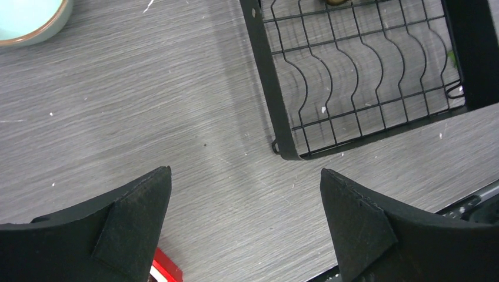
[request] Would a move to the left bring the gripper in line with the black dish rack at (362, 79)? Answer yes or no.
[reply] No.
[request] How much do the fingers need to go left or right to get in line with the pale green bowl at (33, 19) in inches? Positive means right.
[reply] -8.7
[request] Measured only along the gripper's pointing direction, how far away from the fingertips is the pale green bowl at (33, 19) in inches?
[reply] 7.2
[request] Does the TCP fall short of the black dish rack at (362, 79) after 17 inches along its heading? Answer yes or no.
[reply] No.
